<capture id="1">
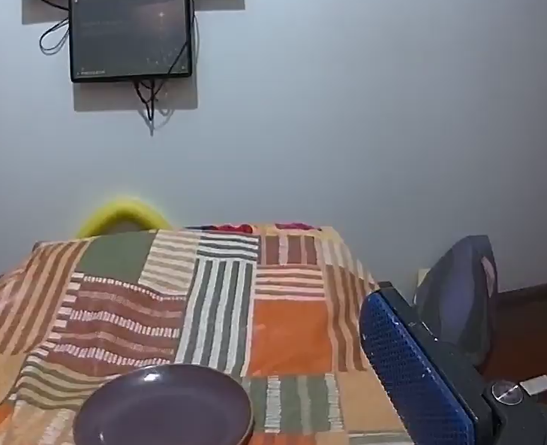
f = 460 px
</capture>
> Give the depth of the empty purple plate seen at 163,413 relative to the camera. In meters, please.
0.48 m.
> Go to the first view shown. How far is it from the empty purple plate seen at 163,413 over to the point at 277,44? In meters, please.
1.25 m.
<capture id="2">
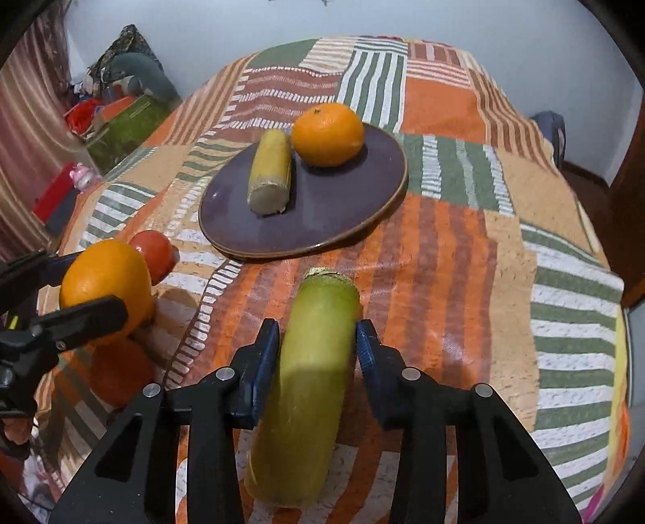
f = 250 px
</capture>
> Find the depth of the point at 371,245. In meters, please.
0.15 m.
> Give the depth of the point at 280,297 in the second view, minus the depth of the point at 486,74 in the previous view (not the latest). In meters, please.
-1.44 m.
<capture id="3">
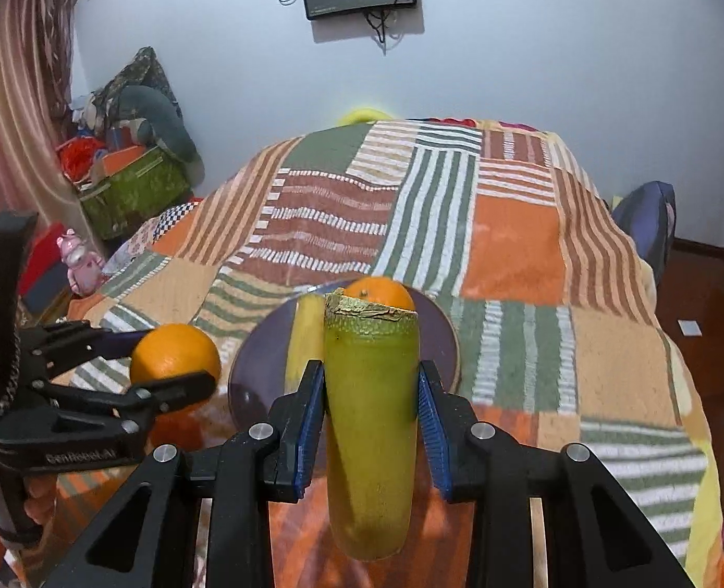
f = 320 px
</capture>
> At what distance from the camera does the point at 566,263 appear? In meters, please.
0.30 m.
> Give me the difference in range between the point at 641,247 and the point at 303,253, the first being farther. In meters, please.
0.48 m.
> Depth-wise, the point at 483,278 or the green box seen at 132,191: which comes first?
The point at 483,278.
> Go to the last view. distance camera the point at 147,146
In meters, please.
1.16 m.
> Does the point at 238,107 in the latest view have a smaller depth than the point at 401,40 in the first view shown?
Yes.
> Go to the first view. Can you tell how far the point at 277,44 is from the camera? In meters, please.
1.44 m.
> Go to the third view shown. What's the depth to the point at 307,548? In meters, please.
0.15 m.
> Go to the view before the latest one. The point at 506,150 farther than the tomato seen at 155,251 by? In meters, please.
0.04 m.
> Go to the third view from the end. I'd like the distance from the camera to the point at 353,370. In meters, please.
0.59 m.
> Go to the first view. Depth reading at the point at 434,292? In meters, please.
1.57 m.
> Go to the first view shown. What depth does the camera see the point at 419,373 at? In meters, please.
0.10 m.
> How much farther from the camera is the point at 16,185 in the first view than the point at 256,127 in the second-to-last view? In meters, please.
1.11 m.
